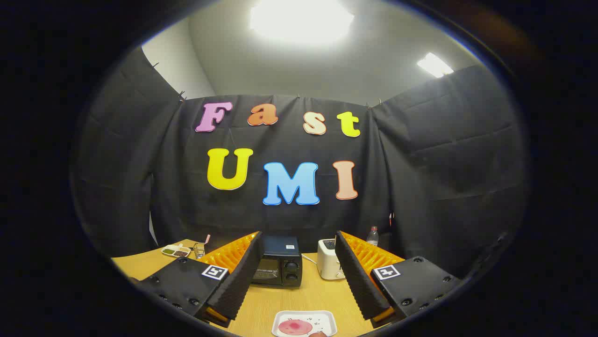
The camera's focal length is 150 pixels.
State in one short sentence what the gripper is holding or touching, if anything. The gripper is open and isn't holding anything.
nearer the camera? the toaster oven at [280, 266] or the surface at [267, 115] The toaster oven at [280, 266].
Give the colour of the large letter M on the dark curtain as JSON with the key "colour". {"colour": "blue"}
What's the depth to the white toaster at [329, 266]? (in inches) About 17 inches.
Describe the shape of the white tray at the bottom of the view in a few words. Rectangular with rounded corners
Work out how far the toaster oven at [280, 266] is from the white toaster at [329, 266]. (in inches) About 7 inches.
